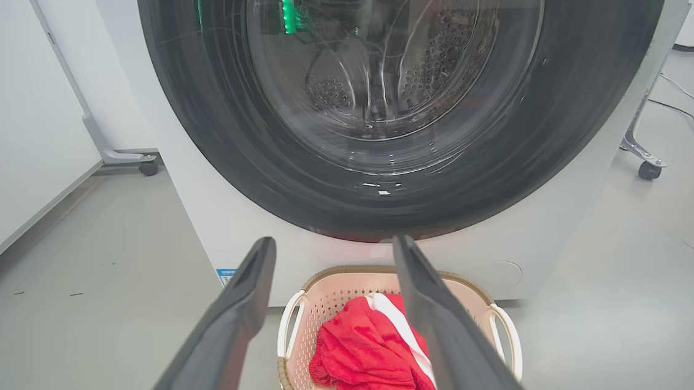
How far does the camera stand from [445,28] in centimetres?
33.9

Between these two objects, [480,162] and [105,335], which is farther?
[105,335]

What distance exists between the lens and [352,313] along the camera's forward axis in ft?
1.437

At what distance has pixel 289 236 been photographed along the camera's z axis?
1.532 feet

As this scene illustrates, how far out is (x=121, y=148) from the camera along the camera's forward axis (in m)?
1.084

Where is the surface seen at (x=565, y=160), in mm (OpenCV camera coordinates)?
(239, -37, 337)

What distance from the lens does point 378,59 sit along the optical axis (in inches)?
14.44

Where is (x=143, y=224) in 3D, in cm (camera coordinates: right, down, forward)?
(-59.5, 8.8, 84.1)

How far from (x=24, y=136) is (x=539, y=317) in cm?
135.2

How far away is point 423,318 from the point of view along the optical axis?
79mm

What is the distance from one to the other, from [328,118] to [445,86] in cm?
15.2

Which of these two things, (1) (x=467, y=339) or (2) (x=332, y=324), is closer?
(1) (x=467, y=339)

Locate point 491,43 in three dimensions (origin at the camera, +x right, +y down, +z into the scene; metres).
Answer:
(0.160, -0.167, 0.335)

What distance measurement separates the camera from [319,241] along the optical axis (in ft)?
1.551

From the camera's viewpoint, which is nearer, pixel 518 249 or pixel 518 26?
pixel 518 26

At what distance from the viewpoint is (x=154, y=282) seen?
0.662 m

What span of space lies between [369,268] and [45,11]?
1.190m

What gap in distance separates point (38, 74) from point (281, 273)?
1000mm

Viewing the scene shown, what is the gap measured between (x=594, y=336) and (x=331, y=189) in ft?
1.761

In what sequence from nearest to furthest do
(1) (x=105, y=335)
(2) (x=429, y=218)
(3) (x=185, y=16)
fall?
(3) (x=185, y=16)
(2) (x=429, y=218)
(1) (x=105, y=335)

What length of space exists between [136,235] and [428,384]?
2.672 feet

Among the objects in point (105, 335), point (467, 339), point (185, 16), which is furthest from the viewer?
point (105, 335)

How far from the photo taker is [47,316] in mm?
590
